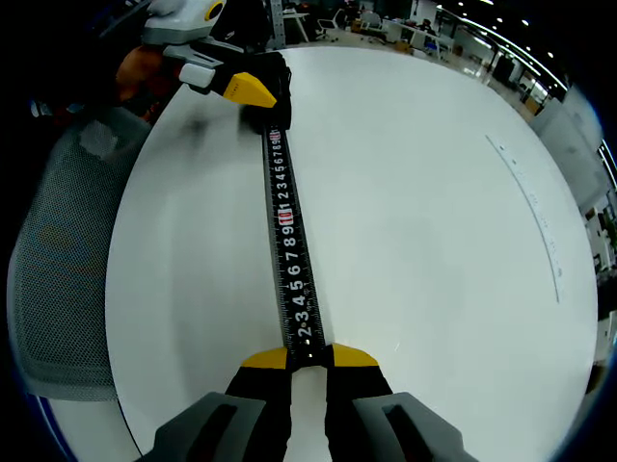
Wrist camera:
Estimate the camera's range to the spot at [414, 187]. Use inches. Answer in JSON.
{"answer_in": 6.6}
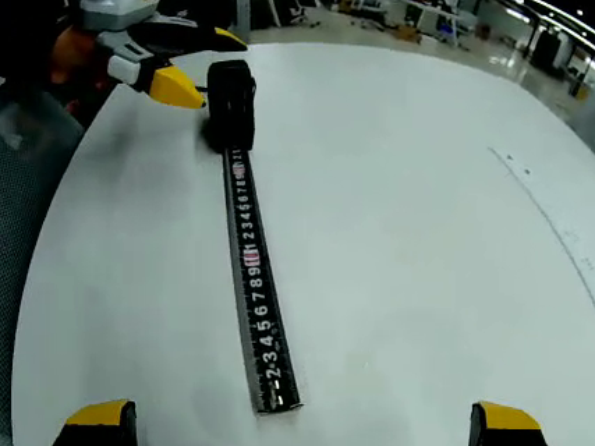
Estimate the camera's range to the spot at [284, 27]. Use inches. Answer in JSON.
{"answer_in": 121.2}
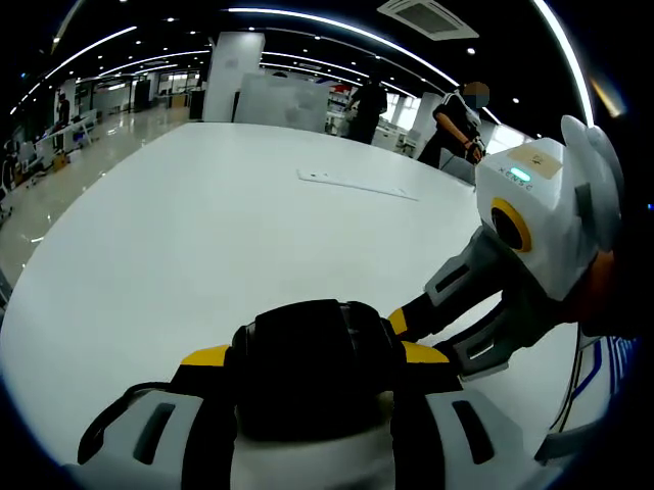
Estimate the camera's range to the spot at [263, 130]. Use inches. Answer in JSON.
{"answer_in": 28.4}
